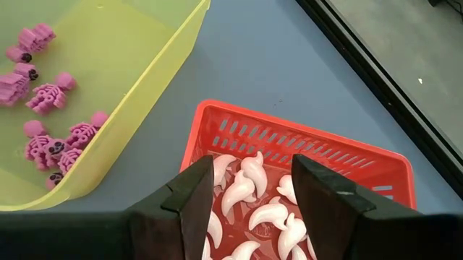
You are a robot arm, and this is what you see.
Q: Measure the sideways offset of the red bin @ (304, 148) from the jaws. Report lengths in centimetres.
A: right 4.2
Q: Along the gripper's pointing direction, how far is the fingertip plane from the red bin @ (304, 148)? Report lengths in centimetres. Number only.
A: 5.9
